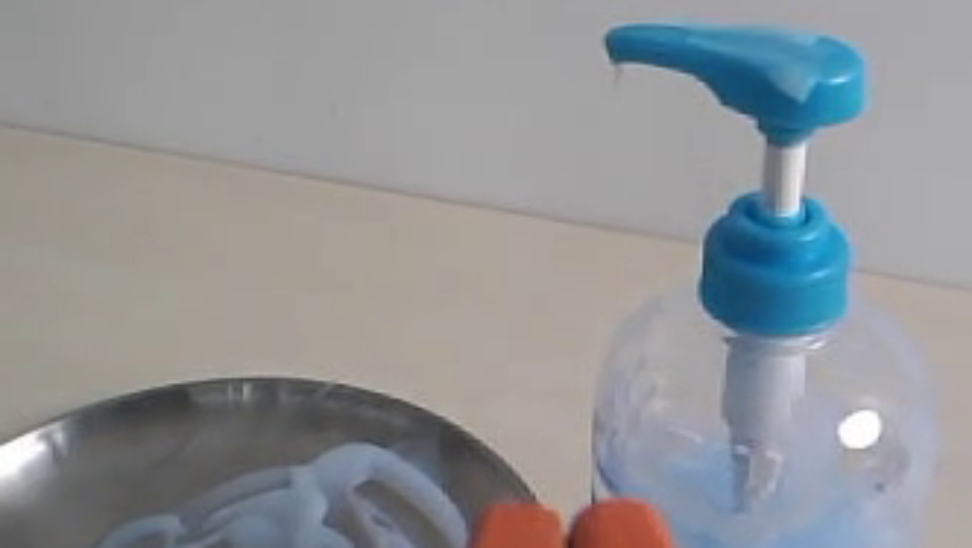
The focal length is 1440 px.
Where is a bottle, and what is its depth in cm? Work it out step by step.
Position in the image: (765, 408)
Opposite edges: (599, 383), (929, 394)
Size in the image = √((929 - 599)² + (394 - 383)²) = 330 px
Physical size ≈ 8.3 cm
Depth = focal length · physical size / size in the image = 1440 · 8.3 / 330 = 36.2 cm
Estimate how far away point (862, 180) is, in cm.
68.5
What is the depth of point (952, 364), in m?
0.644
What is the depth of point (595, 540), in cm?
10.7
